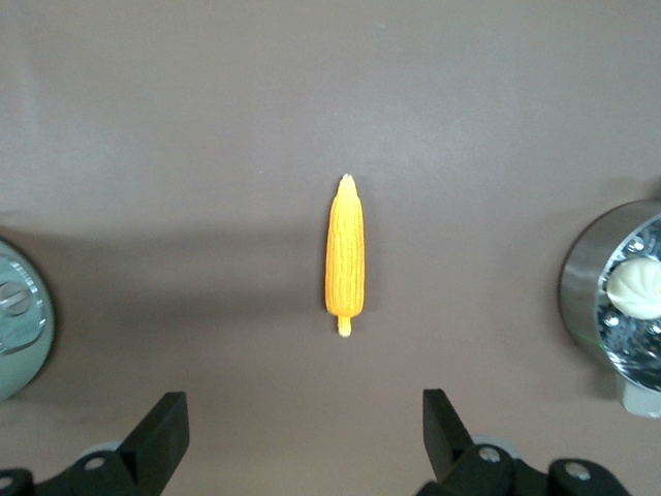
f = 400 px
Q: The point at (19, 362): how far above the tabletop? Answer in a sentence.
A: It's 7.9 cm up.
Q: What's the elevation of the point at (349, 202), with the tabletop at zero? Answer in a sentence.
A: Its height is 2.6 cm.
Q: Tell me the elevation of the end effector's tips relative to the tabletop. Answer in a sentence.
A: The tips are 37.4 cm up.
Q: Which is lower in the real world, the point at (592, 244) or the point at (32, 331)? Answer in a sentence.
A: The point at (592, 244) is lower.
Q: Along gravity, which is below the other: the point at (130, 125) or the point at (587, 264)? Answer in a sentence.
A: The point at (130, 125) is lower.
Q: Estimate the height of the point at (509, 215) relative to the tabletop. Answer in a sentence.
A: It's 0.0 cm up.
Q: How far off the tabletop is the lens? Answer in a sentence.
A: The camera is at 52.5 cm.
